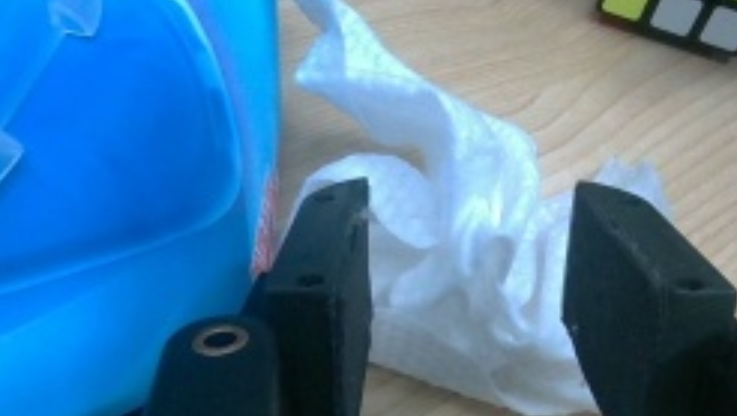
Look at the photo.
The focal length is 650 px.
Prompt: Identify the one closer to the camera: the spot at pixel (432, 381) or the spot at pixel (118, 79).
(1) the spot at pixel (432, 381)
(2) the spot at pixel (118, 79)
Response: 2

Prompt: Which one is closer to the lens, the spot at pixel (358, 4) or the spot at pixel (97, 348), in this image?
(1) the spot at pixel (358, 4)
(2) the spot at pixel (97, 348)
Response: 2

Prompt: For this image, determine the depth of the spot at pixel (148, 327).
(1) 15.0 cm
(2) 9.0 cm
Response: 2

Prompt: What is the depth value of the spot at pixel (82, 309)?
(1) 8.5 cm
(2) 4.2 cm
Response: 1

